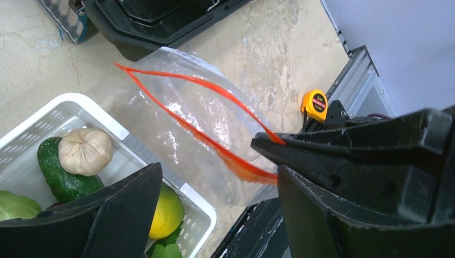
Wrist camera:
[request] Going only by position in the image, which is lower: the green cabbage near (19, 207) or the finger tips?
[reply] In the image, the green cabbage near (19, 207) appears lower than the finger tips.
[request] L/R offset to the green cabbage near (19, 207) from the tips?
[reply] My estimate is 6.4 inches left.
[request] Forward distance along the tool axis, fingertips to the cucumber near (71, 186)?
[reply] 1.3 inches forward.
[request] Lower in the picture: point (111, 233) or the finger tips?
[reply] In the picture, point (111, 233) appears lower than the finger tips.
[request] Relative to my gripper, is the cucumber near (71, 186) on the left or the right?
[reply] I'm going with left.
